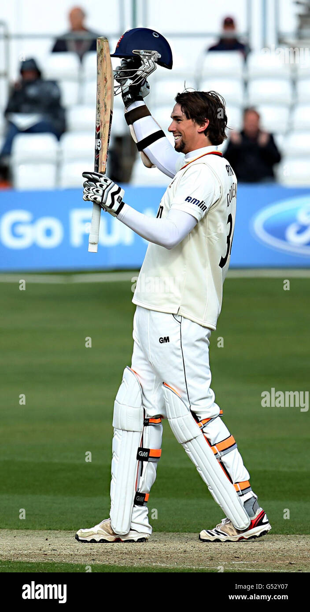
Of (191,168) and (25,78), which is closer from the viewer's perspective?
(191,168)

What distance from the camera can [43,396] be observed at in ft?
31.9

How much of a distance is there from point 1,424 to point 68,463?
149 cm

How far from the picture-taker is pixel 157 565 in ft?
15.8

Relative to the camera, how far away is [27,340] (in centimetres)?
1212

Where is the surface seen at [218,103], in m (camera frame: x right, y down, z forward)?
(0.33, -1.05, 5.34)

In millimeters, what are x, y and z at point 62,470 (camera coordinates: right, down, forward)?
(-652, 1154, 7250)

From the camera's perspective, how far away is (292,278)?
14430 mm

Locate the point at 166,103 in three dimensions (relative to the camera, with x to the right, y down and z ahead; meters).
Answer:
(0.19, -3.38, 17.20)

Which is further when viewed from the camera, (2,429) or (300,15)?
(300,15)

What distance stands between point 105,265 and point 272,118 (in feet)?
15.3

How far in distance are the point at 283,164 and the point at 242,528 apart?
11298 mm

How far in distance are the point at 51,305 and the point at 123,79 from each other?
8.09 metres

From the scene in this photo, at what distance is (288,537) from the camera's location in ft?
18.0

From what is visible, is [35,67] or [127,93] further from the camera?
[35,67]

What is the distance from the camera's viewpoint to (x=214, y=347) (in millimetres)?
11719

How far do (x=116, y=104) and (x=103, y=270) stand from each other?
129 inches

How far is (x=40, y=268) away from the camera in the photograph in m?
14.6

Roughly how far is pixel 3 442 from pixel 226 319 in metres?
5.33

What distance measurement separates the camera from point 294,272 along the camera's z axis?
14.7 meters
